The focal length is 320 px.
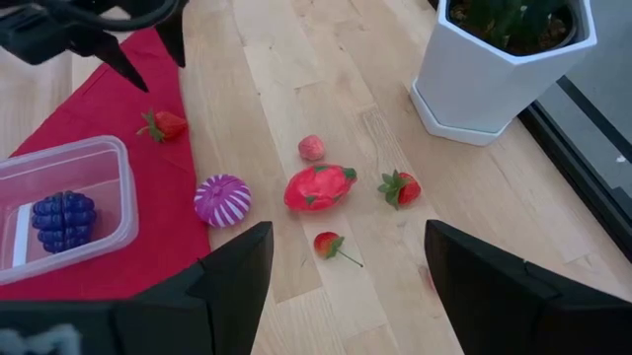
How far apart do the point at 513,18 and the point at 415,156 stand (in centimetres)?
16.2

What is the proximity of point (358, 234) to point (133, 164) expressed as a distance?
26.8 cm

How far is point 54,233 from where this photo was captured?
298 millimetres

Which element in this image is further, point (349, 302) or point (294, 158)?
point (294, 158)

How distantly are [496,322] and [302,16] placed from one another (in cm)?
51.0

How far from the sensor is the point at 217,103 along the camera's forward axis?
412 millimetres

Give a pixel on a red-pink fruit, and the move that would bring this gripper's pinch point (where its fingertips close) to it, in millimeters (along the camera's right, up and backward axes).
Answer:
(318,187), offset (-10, 11, -204)

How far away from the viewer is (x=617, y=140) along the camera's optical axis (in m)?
1.373

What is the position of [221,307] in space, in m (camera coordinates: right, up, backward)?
(-0.019, -0.026, -0.064)

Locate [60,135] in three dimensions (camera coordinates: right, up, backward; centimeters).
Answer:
(-31.4, 5.4, -38.7)

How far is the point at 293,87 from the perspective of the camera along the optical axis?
424 mm

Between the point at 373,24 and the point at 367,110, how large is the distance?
166mm

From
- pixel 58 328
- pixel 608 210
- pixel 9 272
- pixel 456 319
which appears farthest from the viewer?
pixel 608 210

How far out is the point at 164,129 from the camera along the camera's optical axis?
0.371 m

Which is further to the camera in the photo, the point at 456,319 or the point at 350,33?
the point at 350,33

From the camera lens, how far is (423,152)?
37.9 cm

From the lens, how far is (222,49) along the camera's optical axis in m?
0.456

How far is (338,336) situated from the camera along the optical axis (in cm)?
29.1
